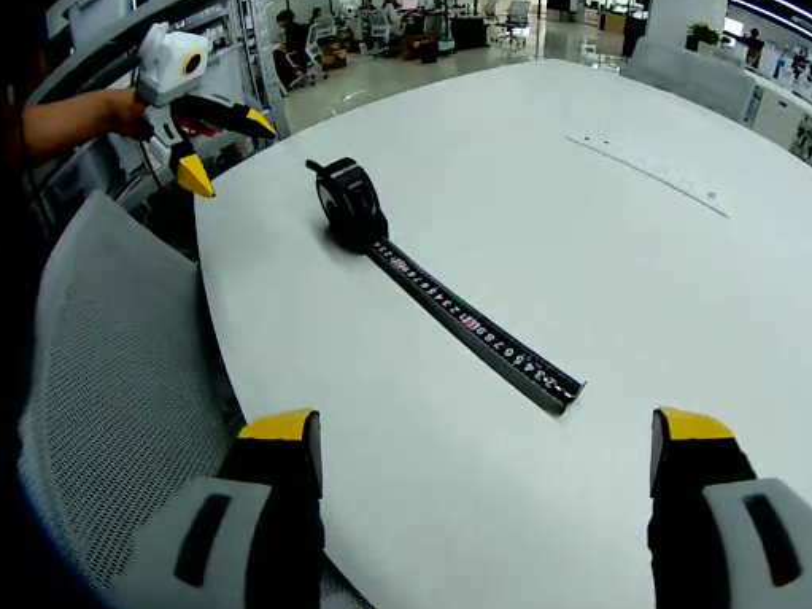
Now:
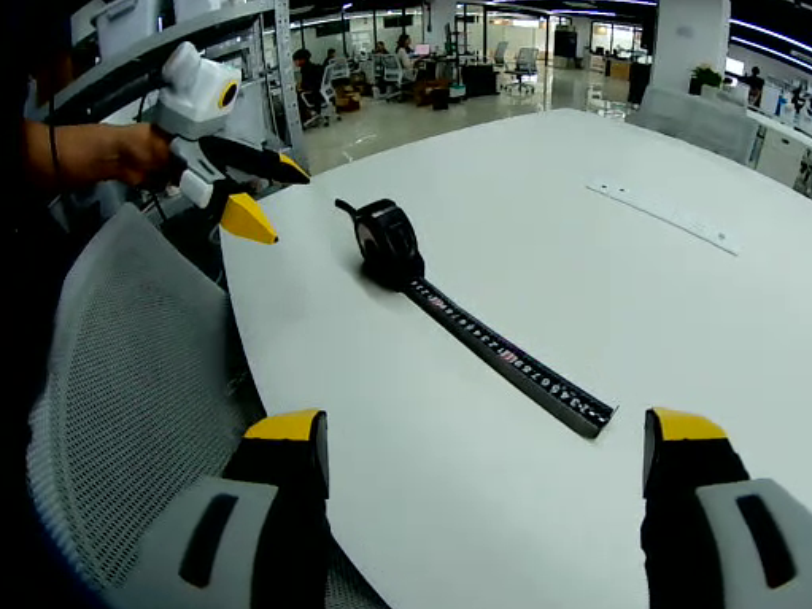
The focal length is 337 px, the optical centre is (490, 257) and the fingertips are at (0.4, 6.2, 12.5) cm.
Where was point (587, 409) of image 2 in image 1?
[552, 383]
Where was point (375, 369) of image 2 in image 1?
[336, 338]
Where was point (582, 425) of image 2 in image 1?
[547, 400]
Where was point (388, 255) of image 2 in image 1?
[347, 216]
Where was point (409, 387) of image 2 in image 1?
[368, 357]
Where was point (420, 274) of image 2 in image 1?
[383, 234]
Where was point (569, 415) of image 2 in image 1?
[533, 389]
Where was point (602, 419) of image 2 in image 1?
[569, 394]
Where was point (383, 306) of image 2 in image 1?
[346, 270]
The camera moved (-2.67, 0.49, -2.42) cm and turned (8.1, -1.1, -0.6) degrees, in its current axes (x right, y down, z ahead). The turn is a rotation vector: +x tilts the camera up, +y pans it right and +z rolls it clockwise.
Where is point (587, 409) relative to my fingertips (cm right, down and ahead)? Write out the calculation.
Same point in image 1: (552, 383)
Lens distortion: too large to triangulate
Depth ≈ 23.7 cm
Right of the camera ≈ 7.6 cm
Down from the camera ≈ 11.9 cm
From the fingertips = (right, down, depth) − fingertips = (7.6, 11.9, 23.7) − (0.4, 6.2, 12.5) = (7.2, 5.7, 11.2) cm
If I closed now, would that point be between the fingertips? no
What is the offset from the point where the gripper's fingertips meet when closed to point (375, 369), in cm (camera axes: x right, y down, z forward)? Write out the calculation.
Same point in image 1: (336, 338)
Lens distortion: too large to triangulate
Depth ≈ 27.9 cm
Right of the camera ≈ -10.3 cm
Down from the camera ≈ 10.1 cm
From the fingertips = (right, down, depth) − fingertips = (-10.3, 10.1, 27.9) − (0.4, 6.2, 12.5) = (-10.7, 3.9, 15.4) cm
If I closed now, would that point be between the fingertips? no
